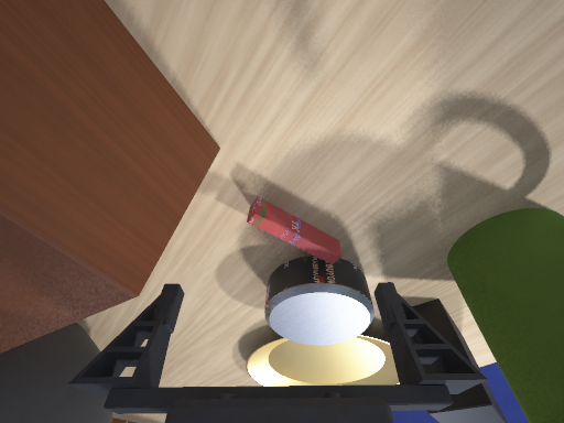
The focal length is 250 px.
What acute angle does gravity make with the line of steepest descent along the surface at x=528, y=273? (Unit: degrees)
3°

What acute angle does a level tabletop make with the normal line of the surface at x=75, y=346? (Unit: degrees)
42°

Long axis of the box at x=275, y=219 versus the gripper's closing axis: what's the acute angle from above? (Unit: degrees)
33°

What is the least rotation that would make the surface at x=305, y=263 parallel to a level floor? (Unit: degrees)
90°

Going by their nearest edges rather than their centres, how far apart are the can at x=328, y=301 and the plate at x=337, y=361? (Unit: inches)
0.6 inches

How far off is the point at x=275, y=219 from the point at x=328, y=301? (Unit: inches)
2.8 inches

